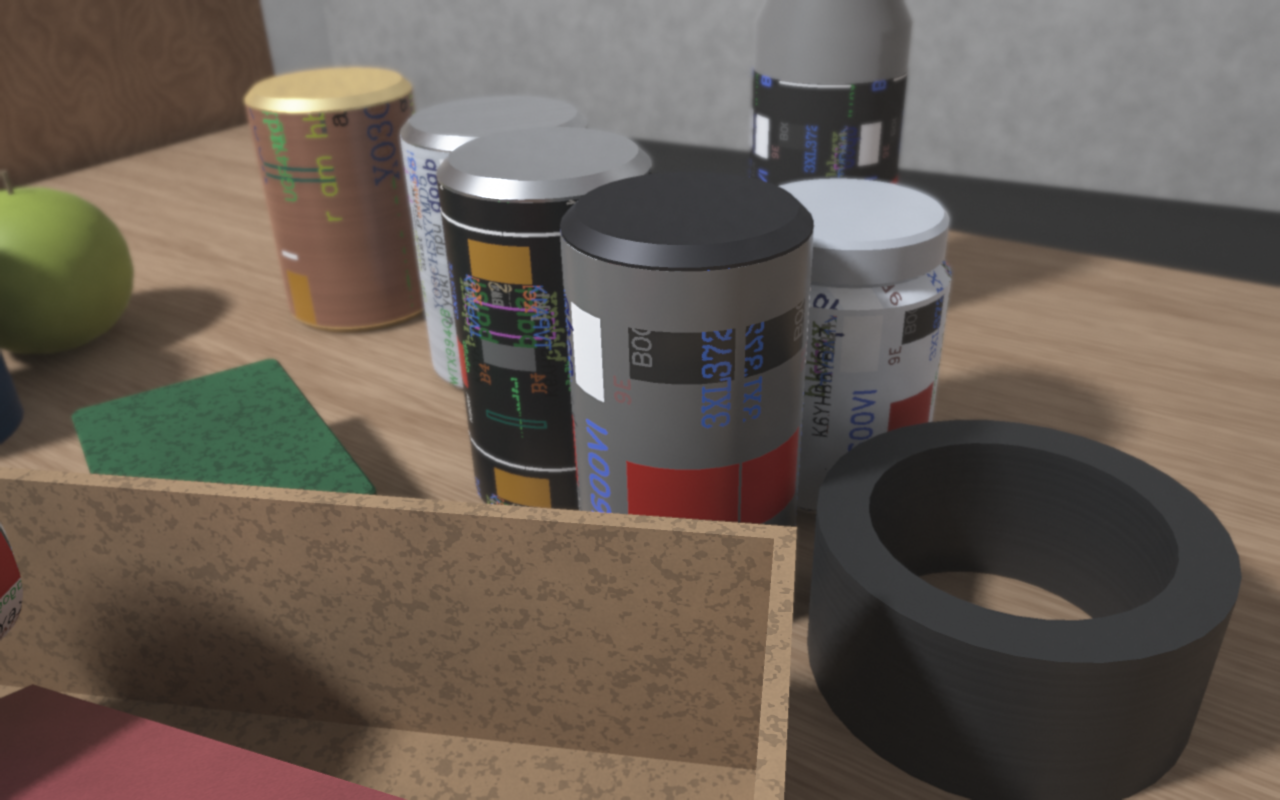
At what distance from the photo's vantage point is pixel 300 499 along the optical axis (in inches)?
9.19

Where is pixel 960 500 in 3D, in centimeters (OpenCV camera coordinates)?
(9.7, 3.0, 30.7)

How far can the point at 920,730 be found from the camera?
244 mm

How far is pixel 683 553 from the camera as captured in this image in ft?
0.729

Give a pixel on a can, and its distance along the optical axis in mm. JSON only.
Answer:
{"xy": [339, 194], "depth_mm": 448}

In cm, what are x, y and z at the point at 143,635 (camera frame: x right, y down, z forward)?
(-12.9, 6.1, 26.4)

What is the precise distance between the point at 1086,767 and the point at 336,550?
18.2 cm

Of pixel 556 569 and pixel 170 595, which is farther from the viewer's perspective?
pixel 170 595

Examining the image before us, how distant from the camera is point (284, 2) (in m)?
3.724

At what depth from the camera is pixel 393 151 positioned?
0.454 meters

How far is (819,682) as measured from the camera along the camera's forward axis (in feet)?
0.910

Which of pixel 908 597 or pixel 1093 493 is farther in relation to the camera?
pixel 1093 493

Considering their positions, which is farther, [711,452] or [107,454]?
[107,454]

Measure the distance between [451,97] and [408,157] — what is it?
362.9cm

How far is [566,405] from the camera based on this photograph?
0.316 metres

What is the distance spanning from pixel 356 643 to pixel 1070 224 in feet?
9.060

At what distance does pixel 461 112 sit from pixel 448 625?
234mm

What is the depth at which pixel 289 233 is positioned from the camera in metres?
0.463
